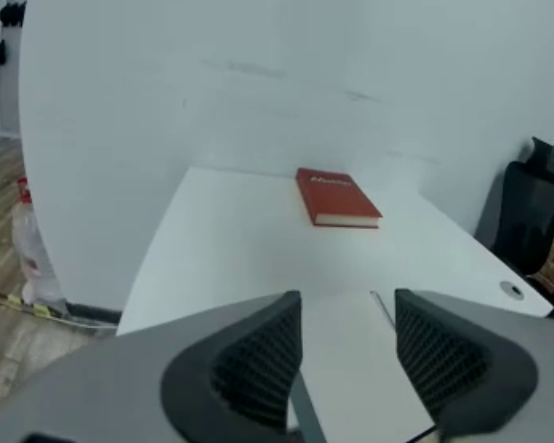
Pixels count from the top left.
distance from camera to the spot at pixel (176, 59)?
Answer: 20.1 inches
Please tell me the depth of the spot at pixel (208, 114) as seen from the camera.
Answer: 23.3 inches
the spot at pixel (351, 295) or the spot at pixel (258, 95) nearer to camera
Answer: the spot at pixel (351, 295)
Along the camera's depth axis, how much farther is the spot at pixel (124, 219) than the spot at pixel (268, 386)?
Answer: 25.2 inches
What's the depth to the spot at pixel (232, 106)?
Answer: 23.0 inches
